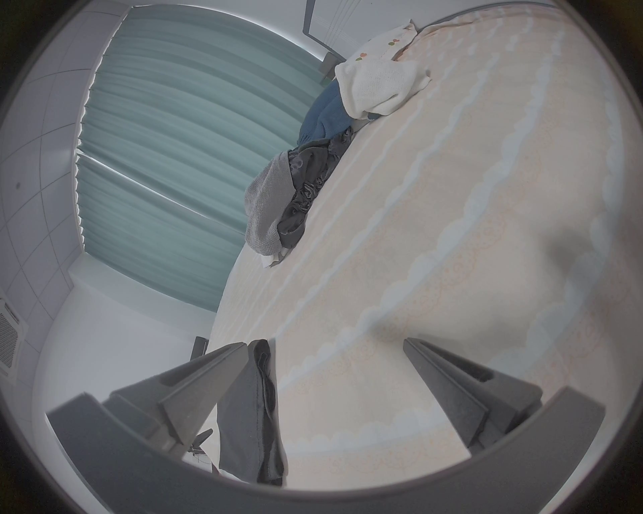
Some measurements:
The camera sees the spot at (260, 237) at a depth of 12.2 inches.
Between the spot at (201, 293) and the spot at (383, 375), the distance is 108.3 inches.
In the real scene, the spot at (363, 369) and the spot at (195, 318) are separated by 117.5 inches, point to point.
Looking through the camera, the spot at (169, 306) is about 79.6 inches away.
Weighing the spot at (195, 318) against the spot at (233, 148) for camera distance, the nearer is the spot at (233, 148).
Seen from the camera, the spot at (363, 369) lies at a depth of 4.4 inches.
